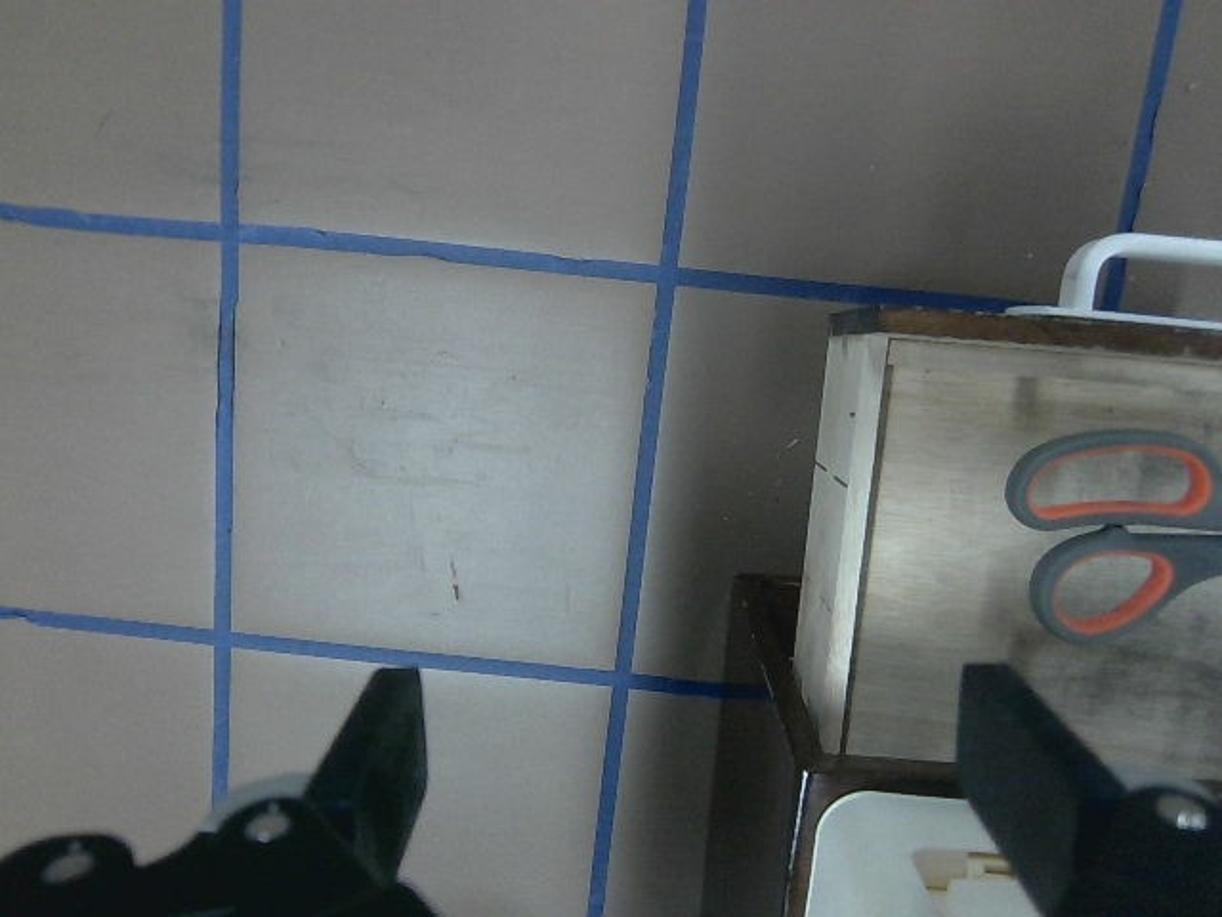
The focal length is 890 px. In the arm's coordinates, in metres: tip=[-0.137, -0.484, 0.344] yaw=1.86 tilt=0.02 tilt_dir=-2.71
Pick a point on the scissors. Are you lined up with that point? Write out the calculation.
Scissors: pixel (1180, 562)
Spot straight below the gripper: (663, 410)
Gap right in the picture ≈ 0.216 m
Gap up in the picture ≈ -0.051 m
Picture right, in the arm's axes = (cos(yaw), sin(yaw)) = (cos(1.86), sin(1.86)) = (-0.285, 0.958)
Picture up, in the arm's axes = (-sin(yaw), cos(yaw)) = (-0.958, -0.285)
Move = gap right · picture right + gap up · picture up = 0.216 · (-0.285, 0.958) + (-0.051) · (-0.958, -0.285) = (-0.013, 0.221) m
Target = tip + move = (-0.137, -0.484) + (-0.013, 0.221) = (-0.150, -0.263) m
Length of the move = √((-0.013)² + 0.221²) = 0.221 m
Lined up (within 0.02 m)? 0.221 ≥ 0.02, so no
